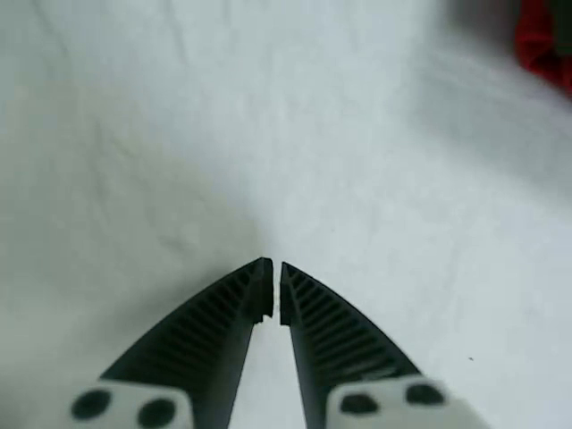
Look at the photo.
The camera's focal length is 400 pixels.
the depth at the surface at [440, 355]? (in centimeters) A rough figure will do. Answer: The depth is 14 centimeters.
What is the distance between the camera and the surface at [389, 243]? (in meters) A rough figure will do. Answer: Estimated at 0.14 meters.
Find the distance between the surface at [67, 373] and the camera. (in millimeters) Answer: Depth: 123 millimeters.
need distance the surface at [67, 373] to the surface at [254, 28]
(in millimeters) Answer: 122 millimeters
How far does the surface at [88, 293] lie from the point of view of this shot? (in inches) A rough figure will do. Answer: Somewhere near 5 inches.
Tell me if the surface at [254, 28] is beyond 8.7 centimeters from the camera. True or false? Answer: true
